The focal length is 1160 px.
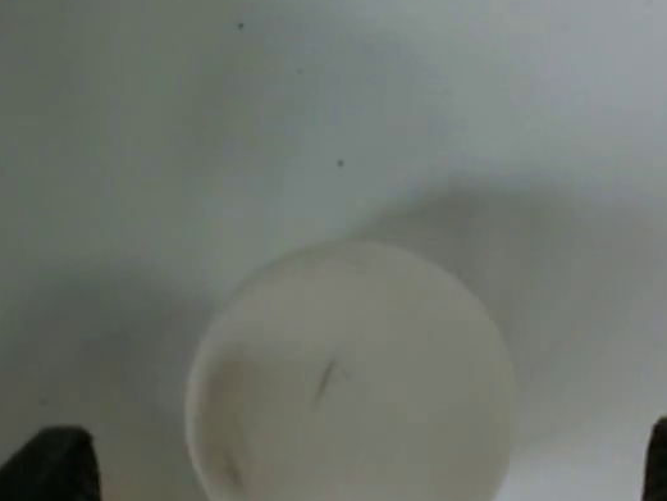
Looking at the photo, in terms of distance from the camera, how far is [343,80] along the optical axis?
168 mm

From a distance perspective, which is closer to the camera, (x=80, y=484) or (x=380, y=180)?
(x=80, y=484)

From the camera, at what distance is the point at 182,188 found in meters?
0.171

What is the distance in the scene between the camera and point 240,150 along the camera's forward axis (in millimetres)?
170

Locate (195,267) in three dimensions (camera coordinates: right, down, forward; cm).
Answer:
(-2.0, 0.2, 17.1)

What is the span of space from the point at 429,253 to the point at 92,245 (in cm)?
5.0

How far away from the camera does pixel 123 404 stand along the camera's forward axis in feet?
0.569

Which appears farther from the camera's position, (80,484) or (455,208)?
(455,208)

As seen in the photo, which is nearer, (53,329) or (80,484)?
(80,484)

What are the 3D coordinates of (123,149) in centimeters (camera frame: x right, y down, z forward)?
(-3.1, -1.5, 17.0)

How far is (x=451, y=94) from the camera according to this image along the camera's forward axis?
0.168m

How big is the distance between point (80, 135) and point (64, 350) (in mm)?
32

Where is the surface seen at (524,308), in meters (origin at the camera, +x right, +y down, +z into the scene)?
(0.028, 0.008, 0.170)

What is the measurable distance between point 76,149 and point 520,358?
72 millimetres

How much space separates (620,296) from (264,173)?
5.5 cm

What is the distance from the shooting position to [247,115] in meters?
0.169

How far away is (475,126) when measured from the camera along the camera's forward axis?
168 mm

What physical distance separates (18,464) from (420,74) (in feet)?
0.286

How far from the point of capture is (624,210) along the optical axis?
0.168 m

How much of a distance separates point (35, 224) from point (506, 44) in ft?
0.243

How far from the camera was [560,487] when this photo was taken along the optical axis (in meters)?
0.172
